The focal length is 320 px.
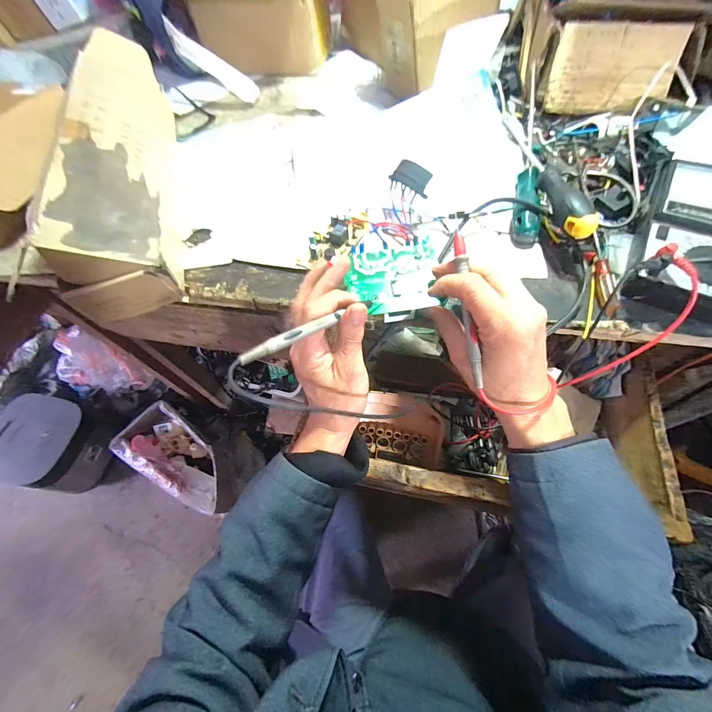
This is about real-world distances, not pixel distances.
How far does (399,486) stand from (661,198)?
0.40 meters

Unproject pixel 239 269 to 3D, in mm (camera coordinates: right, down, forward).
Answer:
(-140, -104, 386)

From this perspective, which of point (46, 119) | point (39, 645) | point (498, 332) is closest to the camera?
point (498, 332)

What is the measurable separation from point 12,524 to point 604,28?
1.78 meters

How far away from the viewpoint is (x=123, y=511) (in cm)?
104.6

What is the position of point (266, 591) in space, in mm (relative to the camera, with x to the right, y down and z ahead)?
(-78, 207, 282)

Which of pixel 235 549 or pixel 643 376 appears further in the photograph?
pixel 643 376

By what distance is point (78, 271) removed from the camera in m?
0.31

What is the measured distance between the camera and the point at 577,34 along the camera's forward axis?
39.3 cm

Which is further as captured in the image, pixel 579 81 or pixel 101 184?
pixel 579 81

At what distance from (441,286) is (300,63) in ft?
1.81

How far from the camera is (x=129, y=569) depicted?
95.6 cm

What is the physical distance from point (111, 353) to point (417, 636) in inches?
43.02

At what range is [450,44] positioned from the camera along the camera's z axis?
15.96 inches

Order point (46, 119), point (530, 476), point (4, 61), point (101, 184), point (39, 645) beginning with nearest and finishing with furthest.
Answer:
point (530, 476) < point (101, 184) < point (46, 119) < point (4, 61) < point (39, 645)

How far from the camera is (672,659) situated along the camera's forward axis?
22.4cm

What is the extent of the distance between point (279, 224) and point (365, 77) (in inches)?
13.39

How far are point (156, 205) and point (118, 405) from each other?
3.243 ft

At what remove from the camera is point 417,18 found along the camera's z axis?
1.317 ft

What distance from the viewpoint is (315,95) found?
0.55 meters

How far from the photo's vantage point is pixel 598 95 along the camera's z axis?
0.41 meters

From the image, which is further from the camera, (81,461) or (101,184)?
(81,461)

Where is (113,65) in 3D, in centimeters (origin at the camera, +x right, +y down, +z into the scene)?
(-34.9, -41.7, 46.1)
